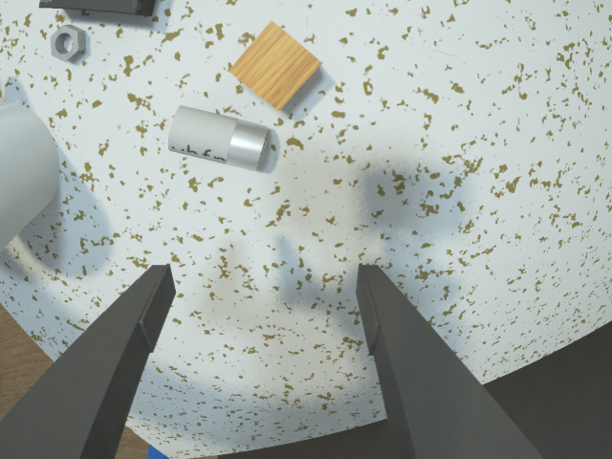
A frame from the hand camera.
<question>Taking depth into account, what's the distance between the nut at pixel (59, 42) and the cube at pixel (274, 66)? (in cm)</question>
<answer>13.3 centimetres</answer>
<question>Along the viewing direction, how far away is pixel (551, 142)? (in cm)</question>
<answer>22.1 centimetres</answer>
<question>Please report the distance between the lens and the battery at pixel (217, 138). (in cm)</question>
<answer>18.3 centimetres</answer>
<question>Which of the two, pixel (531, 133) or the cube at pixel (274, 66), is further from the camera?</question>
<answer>Pixel (531, 133)</answer>
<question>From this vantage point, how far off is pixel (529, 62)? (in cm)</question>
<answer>19.2 centimetres</answer>
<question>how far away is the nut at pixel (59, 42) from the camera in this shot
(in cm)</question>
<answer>16.3 centimetres</answer>
